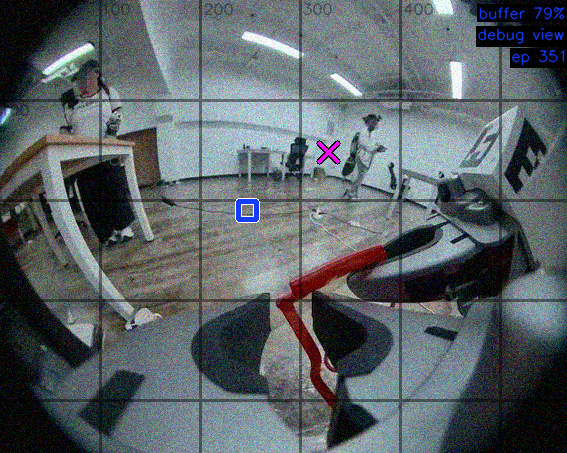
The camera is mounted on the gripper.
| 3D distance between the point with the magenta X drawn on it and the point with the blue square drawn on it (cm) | 496 |
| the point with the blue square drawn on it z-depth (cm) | 152 |
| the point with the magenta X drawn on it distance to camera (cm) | 498 |
